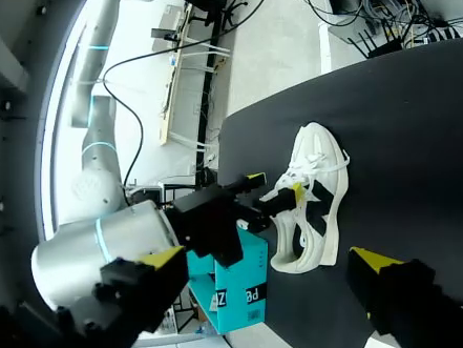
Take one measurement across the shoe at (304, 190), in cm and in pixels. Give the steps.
True size: about 27.7 cm
Edge pixels: (292, 272), (315, 123)
Size in the image = sqrt((315 - 292)^2 + (272 - 123)^2) = 151 px
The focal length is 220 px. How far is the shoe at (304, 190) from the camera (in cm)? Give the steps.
Distance from the camera = focal length * true size / size in the image = 220 * 27.7 / 151 = 40.4 cm
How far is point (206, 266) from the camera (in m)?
0.900
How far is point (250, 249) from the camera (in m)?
0.561
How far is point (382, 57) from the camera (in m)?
0.318
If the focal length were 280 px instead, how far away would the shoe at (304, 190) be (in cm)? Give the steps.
Distance from the camera = focal length * true size / size in the image = 280 * 27.7 / 151 = 51.4 cm
